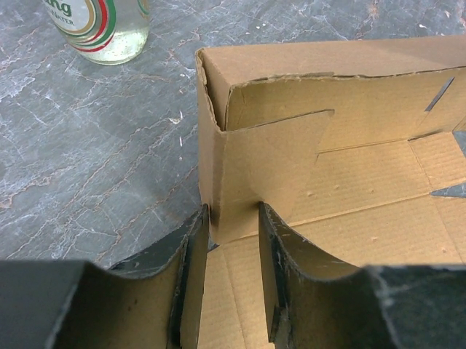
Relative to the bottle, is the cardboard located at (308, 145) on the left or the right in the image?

right

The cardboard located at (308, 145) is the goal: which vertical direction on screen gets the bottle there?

down

